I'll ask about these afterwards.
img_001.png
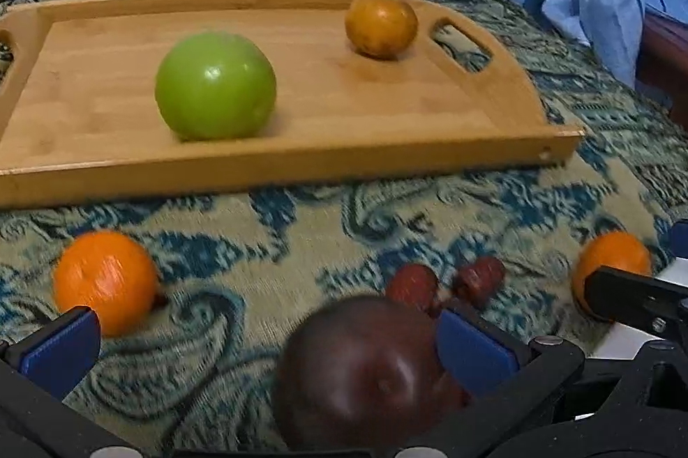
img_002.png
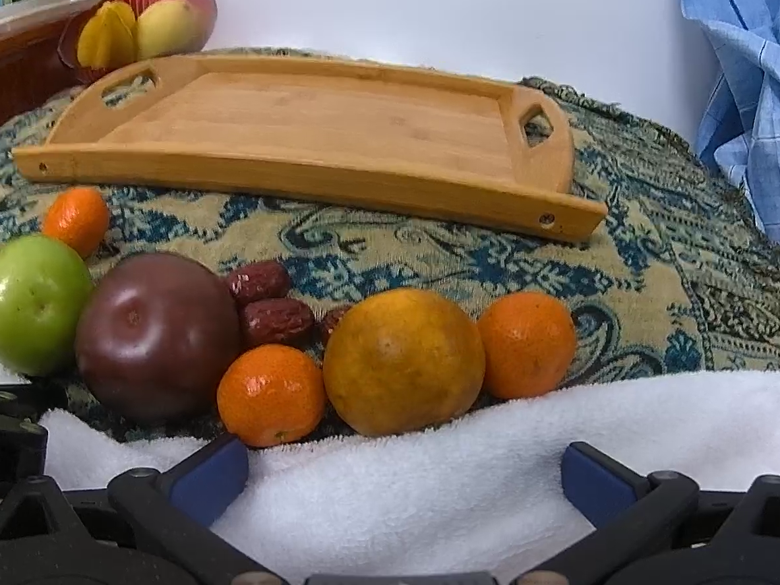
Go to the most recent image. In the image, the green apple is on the left.
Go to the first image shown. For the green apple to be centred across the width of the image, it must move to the right.
